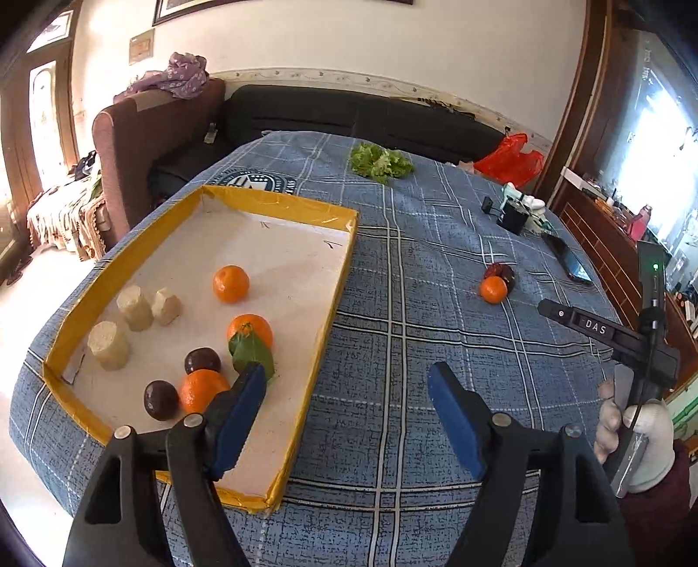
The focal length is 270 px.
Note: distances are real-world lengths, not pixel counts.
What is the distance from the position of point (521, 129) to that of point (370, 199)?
1733 mm

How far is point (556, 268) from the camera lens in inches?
15.69

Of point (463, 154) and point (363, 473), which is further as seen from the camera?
point (463, 154)

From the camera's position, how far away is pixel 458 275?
0.325 metres

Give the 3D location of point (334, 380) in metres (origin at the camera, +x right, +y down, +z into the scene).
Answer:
(-0.011, 0.070, 0.208)

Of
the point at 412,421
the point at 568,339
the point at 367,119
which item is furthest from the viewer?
the point at 367,119

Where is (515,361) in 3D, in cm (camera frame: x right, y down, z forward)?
(18.5, 7.4, 24.8)

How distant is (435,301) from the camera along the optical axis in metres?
0.291

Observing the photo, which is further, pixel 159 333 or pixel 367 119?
pixel 367 119

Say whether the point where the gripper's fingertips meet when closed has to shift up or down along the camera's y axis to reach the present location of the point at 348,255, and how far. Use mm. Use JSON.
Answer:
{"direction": "up", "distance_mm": 72}

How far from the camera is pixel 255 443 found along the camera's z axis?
0.522 feet

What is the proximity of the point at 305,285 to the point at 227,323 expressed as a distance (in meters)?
0.088

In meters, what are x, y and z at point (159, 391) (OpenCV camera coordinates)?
(-0.132, 0.069, 0.145)

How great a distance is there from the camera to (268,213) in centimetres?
33.8

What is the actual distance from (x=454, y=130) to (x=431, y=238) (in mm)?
1335

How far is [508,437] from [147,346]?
25.9 cm

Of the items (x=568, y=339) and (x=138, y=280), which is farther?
(x=568, y=339)

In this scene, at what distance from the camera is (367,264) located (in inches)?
12.37

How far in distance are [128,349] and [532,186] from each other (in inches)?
79.20

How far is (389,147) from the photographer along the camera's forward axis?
1336mm

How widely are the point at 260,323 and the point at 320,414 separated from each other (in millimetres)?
83

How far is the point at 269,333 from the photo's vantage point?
203 millimetres

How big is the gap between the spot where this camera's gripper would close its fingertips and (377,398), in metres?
0.091

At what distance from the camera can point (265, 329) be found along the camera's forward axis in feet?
0.653

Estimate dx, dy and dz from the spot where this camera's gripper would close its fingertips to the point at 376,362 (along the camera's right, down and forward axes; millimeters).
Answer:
(26, 25, 97)

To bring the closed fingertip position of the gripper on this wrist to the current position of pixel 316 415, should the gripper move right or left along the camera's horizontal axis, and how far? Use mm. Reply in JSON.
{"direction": "left", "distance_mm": 23}

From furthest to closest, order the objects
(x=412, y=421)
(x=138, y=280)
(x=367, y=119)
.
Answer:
(x=367, y=119) > (x=138, y=280) > (x=412, y=421)
